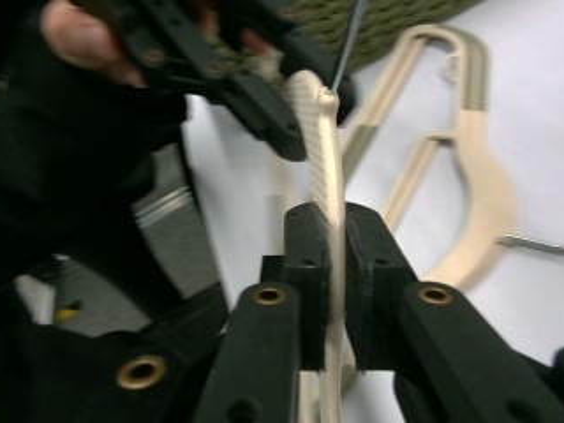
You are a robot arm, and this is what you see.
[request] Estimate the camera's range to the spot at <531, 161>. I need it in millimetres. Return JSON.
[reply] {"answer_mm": 237}
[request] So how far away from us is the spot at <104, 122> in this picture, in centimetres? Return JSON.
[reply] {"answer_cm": 23.9}
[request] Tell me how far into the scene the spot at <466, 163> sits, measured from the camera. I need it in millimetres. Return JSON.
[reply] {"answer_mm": 252}
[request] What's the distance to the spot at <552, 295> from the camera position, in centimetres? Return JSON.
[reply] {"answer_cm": 18.6}
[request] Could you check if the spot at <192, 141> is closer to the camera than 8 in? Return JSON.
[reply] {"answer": false}
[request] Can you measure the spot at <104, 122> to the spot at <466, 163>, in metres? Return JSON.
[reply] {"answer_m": 0.234}
